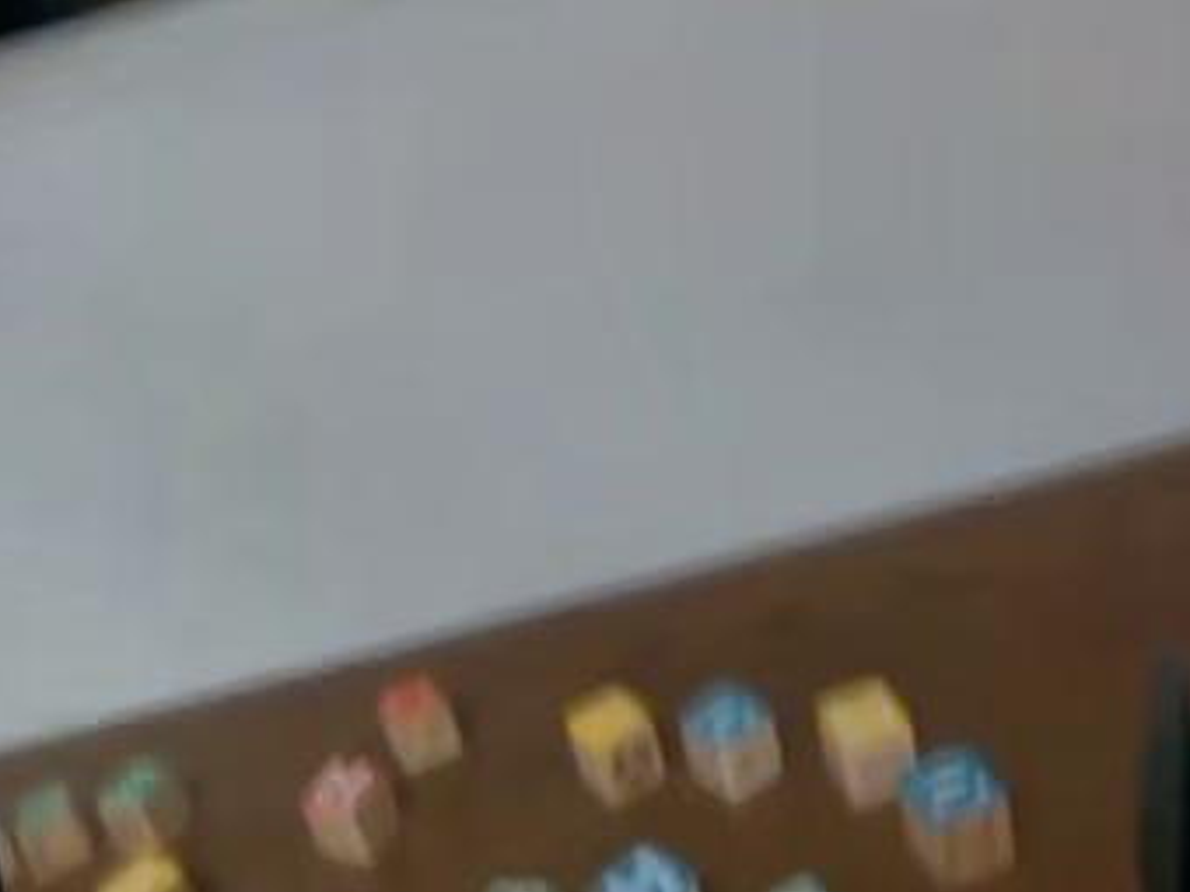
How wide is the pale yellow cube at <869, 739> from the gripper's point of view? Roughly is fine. Roughly 4 centimetres
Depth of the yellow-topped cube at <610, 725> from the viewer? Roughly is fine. Roughly 51 centimetres
